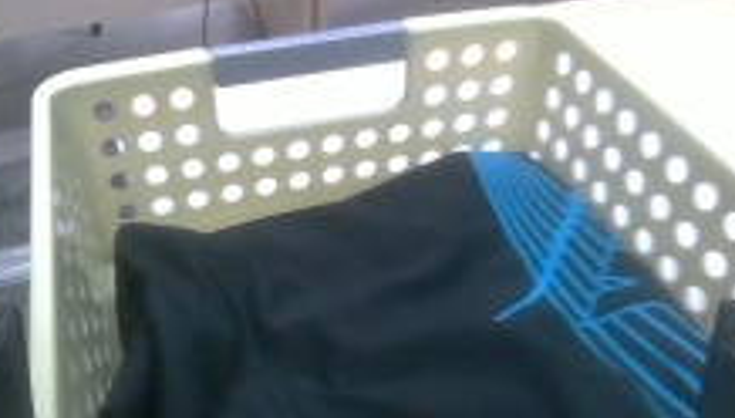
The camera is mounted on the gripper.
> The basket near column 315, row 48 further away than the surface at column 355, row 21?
no
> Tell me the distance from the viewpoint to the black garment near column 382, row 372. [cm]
23
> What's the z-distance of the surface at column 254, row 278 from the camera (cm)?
26
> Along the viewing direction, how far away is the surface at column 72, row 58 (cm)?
167
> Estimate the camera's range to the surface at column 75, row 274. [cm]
22
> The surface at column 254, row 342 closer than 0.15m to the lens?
no
